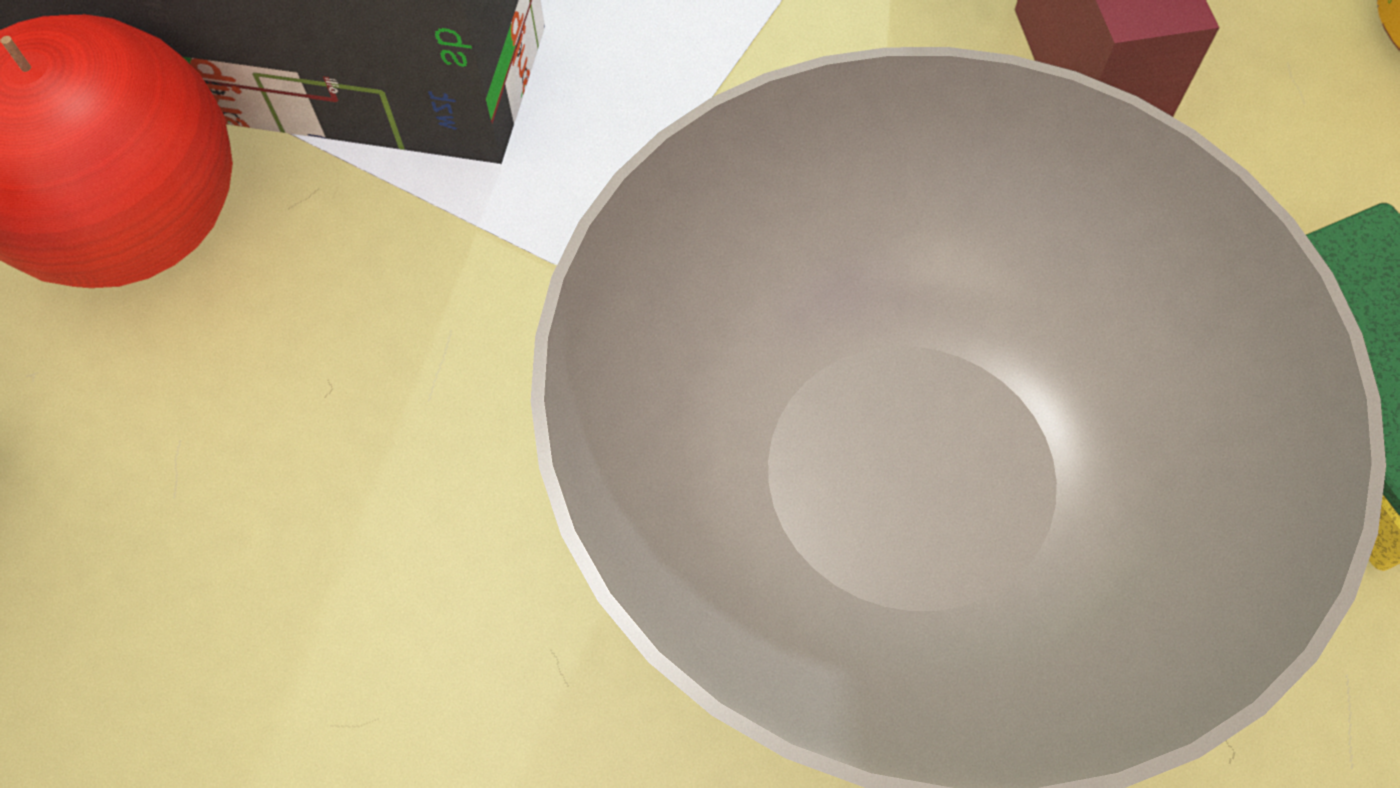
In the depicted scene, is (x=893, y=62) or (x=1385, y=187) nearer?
(x=893, y=62)

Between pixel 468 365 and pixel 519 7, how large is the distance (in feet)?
0.370

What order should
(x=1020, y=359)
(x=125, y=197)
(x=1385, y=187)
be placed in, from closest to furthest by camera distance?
(x=125, y=197)
(x=1020, y=359)
(x=1385, y=187)

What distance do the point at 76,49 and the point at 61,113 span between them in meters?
0.020

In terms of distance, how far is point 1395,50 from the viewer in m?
0.402

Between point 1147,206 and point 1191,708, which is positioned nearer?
point 1191,708

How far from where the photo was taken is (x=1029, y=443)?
334 mm

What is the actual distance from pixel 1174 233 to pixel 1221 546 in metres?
0.083

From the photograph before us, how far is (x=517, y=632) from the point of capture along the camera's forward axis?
31.6cm

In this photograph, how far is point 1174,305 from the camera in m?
0.323

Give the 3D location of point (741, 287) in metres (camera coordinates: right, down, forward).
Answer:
(0.012, -0.030, 0.340)

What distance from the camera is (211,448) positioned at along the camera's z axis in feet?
1.115

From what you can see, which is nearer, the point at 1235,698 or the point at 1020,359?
the point at 1235,698

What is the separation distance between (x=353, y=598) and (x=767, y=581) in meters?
0.109

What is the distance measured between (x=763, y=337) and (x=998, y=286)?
6.9 centimetres

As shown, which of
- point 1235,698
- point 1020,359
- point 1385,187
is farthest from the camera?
point 1385,187

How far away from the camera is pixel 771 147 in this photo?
329 mm

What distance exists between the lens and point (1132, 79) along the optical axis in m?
0.359

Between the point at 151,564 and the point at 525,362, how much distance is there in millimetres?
113

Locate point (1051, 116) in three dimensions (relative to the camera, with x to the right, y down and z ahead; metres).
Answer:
(0.093, -0.074, 0.324)

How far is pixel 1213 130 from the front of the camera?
388mm

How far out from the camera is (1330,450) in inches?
11.02

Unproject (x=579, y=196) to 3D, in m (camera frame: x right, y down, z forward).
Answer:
(-0.037, -0.061, 0.377)
